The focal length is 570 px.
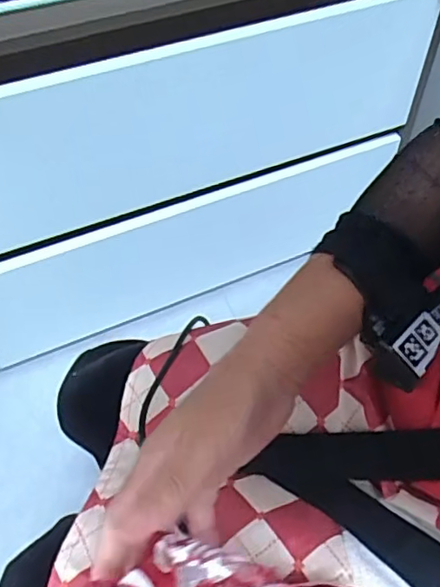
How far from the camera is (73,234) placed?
0.820m

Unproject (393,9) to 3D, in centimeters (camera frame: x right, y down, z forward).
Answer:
(23.0, -37.6, 72.5)

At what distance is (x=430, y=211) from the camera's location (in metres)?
0.339

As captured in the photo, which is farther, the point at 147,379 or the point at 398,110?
the point at 398,110

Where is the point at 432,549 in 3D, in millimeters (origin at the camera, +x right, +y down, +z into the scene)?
(133, 159, 364)

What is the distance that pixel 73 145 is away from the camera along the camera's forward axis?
27.37 inches

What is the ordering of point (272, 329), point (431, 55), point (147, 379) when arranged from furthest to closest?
point (431, 55), point (147, 379), point (272, 329)

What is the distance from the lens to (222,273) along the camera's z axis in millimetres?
1051

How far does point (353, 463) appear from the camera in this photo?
401 mm

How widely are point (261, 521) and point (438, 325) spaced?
0.576 feet

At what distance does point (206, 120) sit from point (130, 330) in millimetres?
454

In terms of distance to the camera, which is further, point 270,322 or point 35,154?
point 35,154

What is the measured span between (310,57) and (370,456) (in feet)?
1.783

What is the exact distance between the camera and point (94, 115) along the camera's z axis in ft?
2.213

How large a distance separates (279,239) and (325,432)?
63.7cm

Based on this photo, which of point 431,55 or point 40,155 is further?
point 431,55

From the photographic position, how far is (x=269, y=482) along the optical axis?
420 millimetres

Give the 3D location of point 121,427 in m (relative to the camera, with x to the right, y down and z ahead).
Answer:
(-0.078, 0.107, 0.477)

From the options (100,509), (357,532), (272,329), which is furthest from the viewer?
(100,509)

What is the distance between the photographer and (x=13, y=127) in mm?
641

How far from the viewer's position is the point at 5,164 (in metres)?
0.684

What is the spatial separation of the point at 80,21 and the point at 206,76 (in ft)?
0.518

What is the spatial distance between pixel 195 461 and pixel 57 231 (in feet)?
1.957
